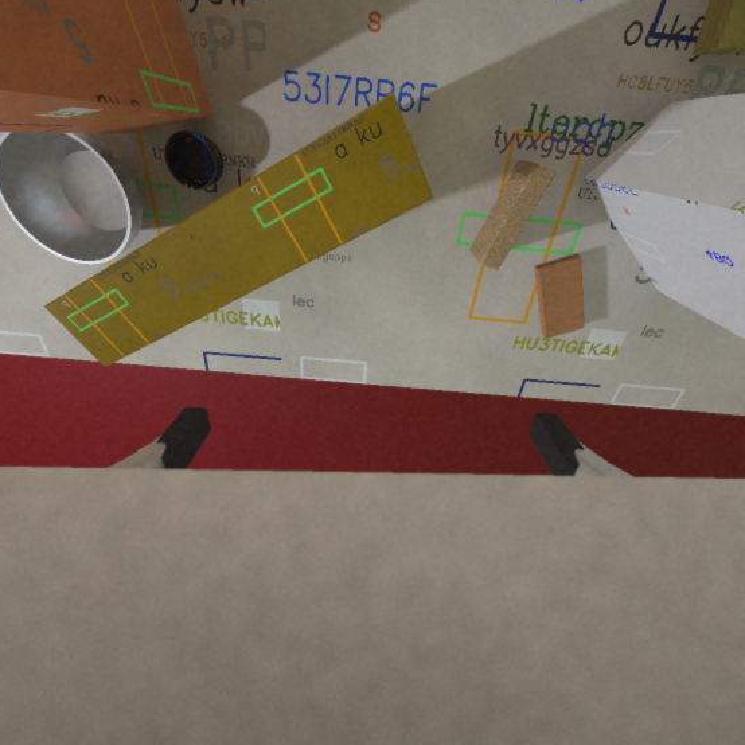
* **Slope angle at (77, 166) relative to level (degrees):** 0
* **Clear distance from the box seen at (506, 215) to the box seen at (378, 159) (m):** 0.06
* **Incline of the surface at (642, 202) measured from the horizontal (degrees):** 90
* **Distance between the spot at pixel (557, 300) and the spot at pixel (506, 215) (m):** 0.09
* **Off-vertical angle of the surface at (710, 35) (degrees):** 0
